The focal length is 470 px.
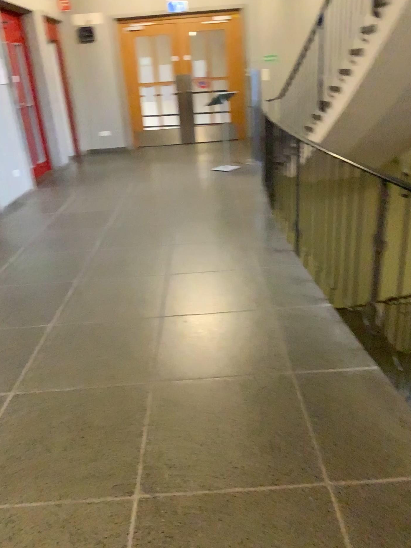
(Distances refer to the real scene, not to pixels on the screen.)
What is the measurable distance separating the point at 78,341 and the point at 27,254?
5.68ft

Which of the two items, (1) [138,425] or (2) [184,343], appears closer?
(1) [138,425]

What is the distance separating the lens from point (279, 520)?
156 cm

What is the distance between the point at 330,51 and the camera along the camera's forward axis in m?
4.48

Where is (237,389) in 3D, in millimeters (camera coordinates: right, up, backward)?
(149, -544, -2207)

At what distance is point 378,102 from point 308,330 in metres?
2.87

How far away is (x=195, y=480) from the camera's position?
174cm

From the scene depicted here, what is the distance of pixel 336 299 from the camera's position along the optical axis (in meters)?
2.51

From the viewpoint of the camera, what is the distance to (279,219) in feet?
14.1

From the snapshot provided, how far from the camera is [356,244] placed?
2282 millimetres

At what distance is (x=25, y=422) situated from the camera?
2.10 meters

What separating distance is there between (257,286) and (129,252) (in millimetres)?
1294

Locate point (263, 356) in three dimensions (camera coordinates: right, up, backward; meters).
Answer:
(0.30, -0.43, -2.43)

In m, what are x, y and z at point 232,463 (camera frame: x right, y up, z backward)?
(0.10, -0.72, -1.80)

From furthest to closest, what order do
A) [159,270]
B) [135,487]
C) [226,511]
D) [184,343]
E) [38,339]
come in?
[159,270]
[38,339]
[184,343]
[135,487]
[226,511]

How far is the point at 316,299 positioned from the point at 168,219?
7.24ft

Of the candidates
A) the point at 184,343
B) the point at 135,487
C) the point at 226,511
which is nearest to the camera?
the point at 226,511

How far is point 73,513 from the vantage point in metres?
1.64

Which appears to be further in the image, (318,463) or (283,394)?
(283,394)

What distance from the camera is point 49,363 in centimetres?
253

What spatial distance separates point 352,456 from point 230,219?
310 cm

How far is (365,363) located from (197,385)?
83 cm

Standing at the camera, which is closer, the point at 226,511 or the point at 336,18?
the point at 226,511
